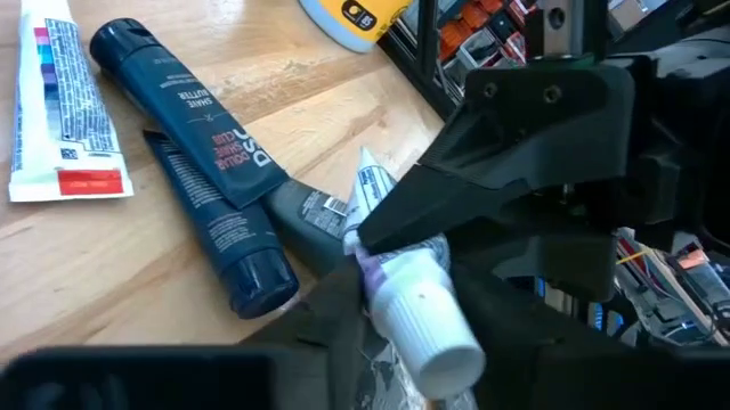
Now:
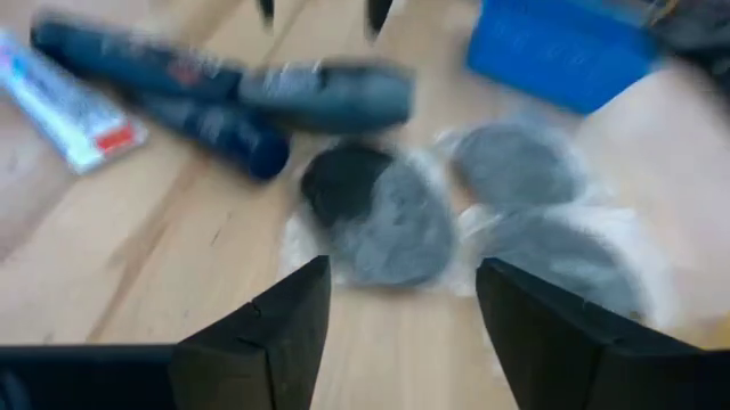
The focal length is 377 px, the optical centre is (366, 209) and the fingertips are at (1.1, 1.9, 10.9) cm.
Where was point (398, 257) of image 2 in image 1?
out of view
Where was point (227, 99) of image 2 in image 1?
[257, 200]
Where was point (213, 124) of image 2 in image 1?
[229, 234]
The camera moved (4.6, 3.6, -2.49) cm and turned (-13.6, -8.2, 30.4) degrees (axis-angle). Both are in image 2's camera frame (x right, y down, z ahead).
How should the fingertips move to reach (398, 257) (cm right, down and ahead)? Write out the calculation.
Match in image 1: out of view, so can't triangulate
Estimated depth ≈ 18.6 cm
Right of the camera = (x - centre x) * depth / focal length = (398 - 366) * 18.6 / 377 = 1.6 cm
Down from the camera = (y - centre y) * depth / focal length = (257 - 209) * 18.6 / 377 = 2.4 cm
From the fingertips = (right, down, depth) - fingertips = (1.6, 2.4, 18.6) - (1.1, 1.9, 10.9) = (0.5, 0.5, 7.7) cm
Between the fingers? no
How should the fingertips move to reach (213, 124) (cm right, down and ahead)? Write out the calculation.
Match in image 1: (229, 234)
Lens distortion: small
With the camera's turn undone = (229, 234) rotated by (13.6, 8.2, -30.4) degrees = (293, 198)
Parallax in x = 293 - 213 = 80 px
Pixels from centre = 293 - 366 = -73 px
Depth = (focal length * move right - pixels from centre * move ahead) / parallax = (377 * 4.6 - (-73) * (-2.49)) / 80 = (1734.2 - 181.77) / 80 = 1552.43 / 80 = 19.4 cm
Right of the camera = (x - centre x) * depth / focal length = (213 - 366) * 19.4 / 377 = -7.9 cm
Down from the camera = (y - centre y) * depth / focal length = (124 - 209) * 19.4 / 377 = -4.4 cm
From the fingertips = (right, down, depth) - fingertips = (-7.9, -4.4, 19.4) - (1.1, 1.9, 10.9) = (-9.0, -6.3, 8.5) cm
Between the fingers? no
